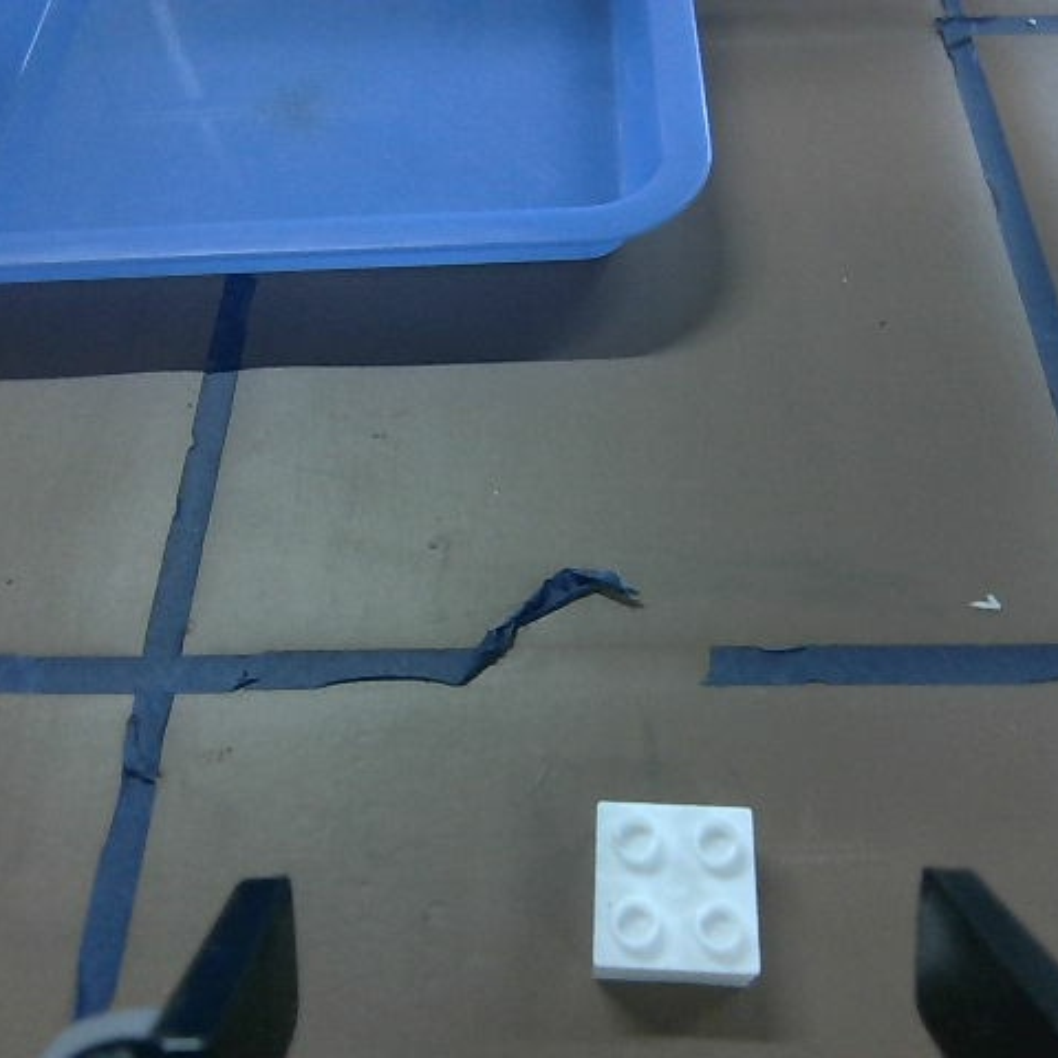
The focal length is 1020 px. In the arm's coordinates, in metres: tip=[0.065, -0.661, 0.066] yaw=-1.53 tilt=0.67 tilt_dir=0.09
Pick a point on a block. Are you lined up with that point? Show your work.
Block: at (675, 865)
Where the gripper would land if lowered straight down: (600, 956)
Error right in the picture ≈ 0.016 m
Error up in the picture ≈ 0.016 m
Picture right, in the arm's axes = (cos(yaw), sin(yaw)) = (cos(-1.53), sin(-1.53)) = (0.041, -0.999)
Picture up, in the arm's axes = (-sin(yaw), cos(yaw)) = (0.999, 0.041)
Move = error right × picture right + error up × picture up = 0.016 × (0.041, -0.999) + 0.016 × (0.999, 0.041) = (0.017, -0.015) m
Target = tip + move = (0.065, -0.661) + (0.017, -0.015) = (0.082, -0.676) m
Distance to move = √(0.017² + (-0.015)²) = 0.023 m
Lined up (within 0.02 m)? 0.023 ≥ 0.02, so no
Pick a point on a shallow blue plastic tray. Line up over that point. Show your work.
Shallow blue plastic tray: at (42, 137)
Where the gripper would land if lowered straight down: (600, 956)
Error right in the picture ≈ -0.180 m
Error up in the picture ≈ 0.276 m
Picture right, in the arm's axes = (cos(yaw), sin(yaw)) = (cos(-1.53), sin(-1.53)) = (0.041, -0.999)
Picture up, in the arm's axes = (-sin(yaw), cos(yaw)) = (0.999, 0.041)
Move = error right × picture right + error up × picture up = -0.180 × (0.041, -0.999) + 0.276 × (0.999, 0.041) = (0.268, 0.191) m
Target = tip + move = (0.065, -0.661) + (0.268, 0.191) = (0.333, -0.470) m
Distance to move = √(0.268² + 0.191²) = 0.329 m
Lined up before the move (within 0.02 m)? 0.329 ≥ 0.02, so no
